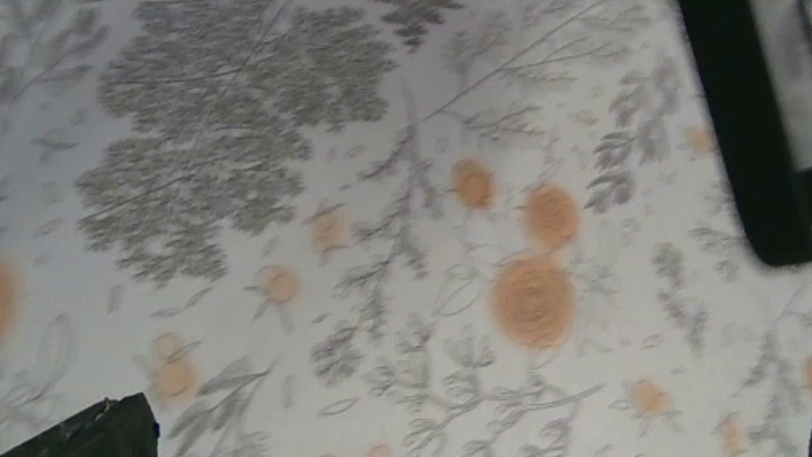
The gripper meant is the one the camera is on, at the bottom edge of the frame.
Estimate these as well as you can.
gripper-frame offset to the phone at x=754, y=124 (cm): 5 right / 3 up / 4 forward
